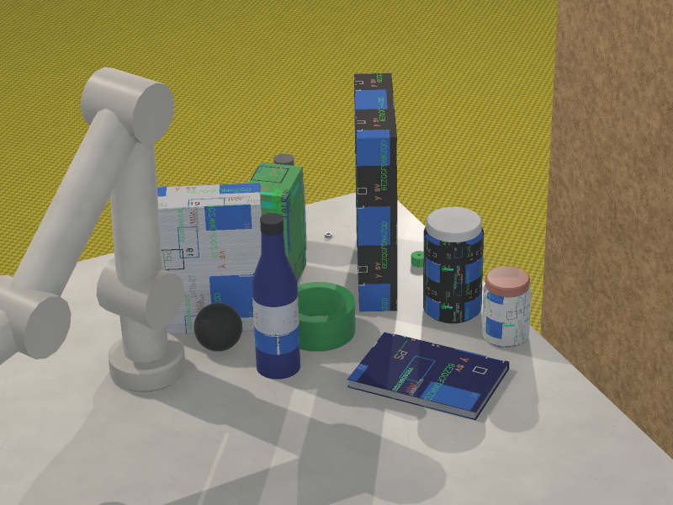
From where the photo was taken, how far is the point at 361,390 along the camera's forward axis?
2.19 metres

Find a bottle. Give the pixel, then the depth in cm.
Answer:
[275, 305], 215.1 cm

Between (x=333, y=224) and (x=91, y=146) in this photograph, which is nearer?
(x=91, y=146)

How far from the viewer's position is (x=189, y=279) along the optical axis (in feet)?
7.43

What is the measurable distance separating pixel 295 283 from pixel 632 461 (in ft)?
1.60

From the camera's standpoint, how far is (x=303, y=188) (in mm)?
2393

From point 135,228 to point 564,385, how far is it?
60.3cm

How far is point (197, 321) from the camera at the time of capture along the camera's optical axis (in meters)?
2.25

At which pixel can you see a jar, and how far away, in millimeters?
(453, 265), 2262 millimeters

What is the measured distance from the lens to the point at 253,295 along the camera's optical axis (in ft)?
7.11

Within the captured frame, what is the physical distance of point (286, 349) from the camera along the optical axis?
219.0 cm

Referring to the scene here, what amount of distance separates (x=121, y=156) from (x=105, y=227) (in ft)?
6.98

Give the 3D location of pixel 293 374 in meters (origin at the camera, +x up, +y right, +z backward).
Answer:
(-0.164, -0.058, -2.218)

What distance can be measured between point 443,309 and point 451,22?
117.16 inches

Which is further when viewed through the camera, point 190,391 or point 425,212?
point 425,212

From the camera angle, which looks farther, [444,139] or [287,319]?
[444,139]

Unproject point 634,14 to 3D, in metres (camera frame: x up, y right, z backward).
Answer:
(0.356, 0.447, -2.474)

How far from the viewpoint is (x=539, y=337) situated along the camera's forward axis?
228.4 centimetres

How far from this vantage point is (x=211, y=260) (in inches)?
88.60
